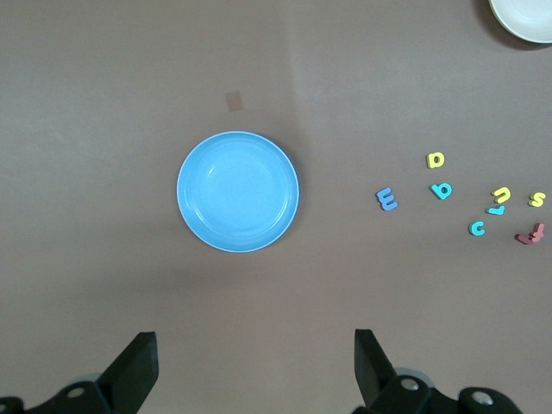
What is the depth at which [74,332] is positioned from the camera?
60.8 centimetres

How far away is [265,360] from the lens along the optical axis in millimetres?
618

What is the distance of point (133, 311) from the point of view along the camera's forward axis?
1.973ft

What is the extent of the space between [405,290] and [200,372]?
407mm

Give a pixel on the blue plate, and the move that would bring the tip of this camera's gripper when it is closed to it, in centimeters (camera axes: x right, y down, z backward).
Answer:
(237, 192), offset (-5.9, -9.2, -39.7)

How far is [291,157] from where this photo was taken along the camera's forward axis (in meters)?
0.555

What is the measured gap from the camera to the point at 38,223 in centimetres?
57.4

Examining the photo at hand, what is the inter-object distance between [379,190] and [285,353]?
34.1 cm

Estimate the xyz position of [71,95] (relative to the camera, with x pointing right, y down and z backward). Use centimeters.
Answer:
(-33.7, -18.7, -53.7)

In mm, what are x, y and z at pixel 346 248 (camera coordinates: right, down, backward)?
(117, 66, -581)

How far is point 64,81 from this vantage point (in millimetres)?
533

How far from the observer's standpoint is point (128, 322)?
1.984ft

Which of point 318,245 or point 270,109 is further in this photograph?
point 318,245

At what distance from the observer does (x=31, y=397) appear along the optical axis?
0.631 meters

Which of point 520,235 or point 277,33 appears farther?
point 520,235

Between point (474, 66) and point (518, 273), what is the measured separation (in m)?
0.365

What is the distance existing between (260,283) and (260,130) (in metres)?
0.263
